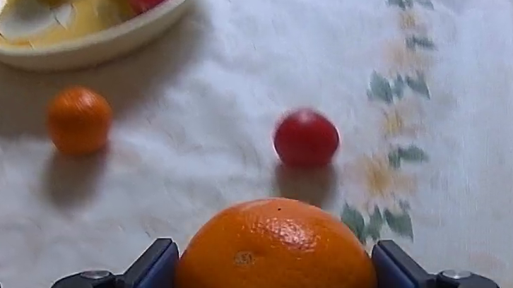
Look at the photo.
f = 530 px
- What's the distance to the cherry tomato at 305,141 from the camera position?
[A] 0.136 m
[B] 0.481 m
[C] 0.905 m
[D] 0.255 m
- D
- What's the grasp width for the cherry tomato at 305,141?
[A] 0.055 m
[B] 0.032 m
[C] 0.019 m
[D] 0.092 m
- B
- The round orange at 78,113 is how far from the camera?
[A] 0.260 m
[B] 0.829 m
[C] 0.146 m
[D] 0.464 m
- A
